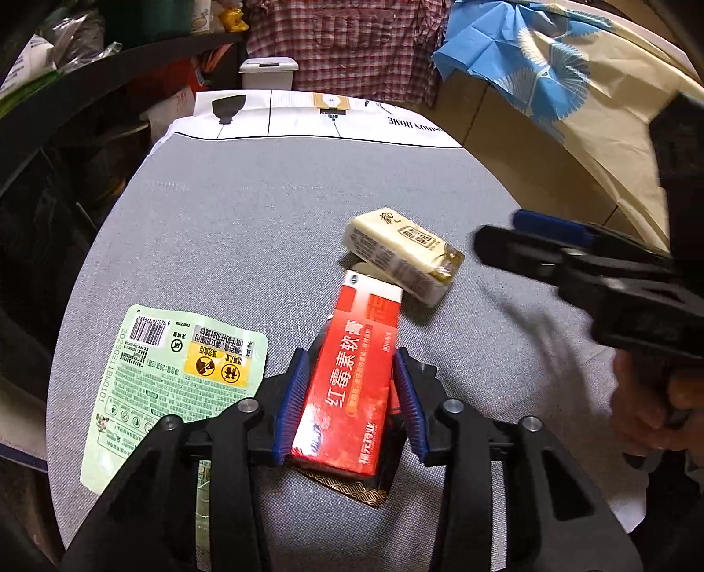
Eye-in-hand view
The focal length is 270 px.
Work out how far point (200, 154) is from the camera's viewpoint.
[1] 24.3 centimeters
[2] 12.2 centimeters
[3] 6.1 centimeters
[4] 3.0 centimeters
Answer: [1]
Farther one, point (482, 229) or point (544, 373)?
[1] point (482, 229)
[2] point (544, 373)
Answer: [2]
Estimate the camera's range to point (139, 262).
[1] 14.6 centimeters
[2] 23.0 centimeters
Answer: [1]
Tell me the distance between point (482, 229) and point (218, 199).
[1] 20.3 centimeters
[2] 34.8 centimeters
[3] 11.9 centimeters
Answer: [1]
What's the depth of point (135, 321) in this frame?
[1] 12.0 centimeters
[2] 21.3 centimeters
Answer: [1]
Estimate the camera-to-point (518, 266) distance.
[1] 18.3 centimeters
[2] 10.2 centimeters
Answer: [2]
